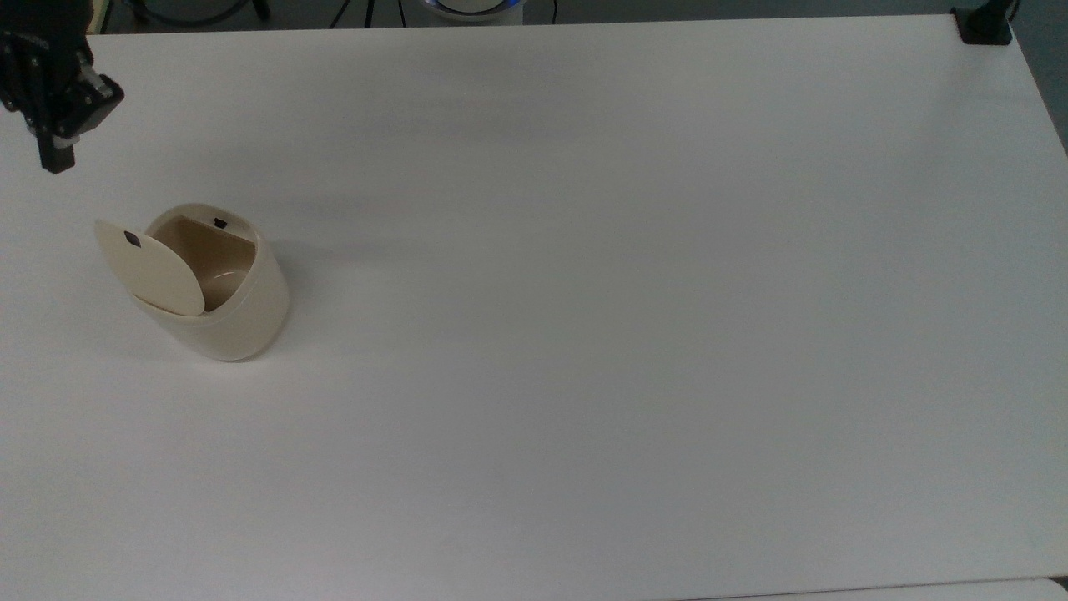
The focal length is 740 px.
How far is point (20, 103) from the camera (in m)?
0.57
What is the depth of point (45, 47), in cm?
53.2
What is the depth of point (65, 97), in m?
0.57
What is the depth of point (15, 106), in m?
0.58
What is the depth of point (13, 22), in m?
0.50
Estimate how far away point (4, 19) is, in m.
0.50
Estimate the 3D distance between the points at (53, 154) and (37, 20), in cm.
12.6
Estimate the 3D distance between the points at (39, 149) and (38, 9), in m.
0.14
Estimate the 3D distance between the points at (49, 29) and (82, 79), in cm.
4.1
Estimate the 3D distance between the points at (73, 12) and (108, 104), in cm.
6.6
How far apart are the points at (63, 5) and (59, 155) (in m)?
0.13
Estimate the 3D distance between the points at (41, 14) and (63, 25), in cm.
1.6
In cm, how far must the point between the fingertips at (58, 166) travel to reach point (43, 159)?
1.5
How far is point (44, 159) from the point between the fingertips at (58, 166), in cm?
1.5
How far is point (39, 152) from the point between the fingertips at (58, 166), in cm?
2.0
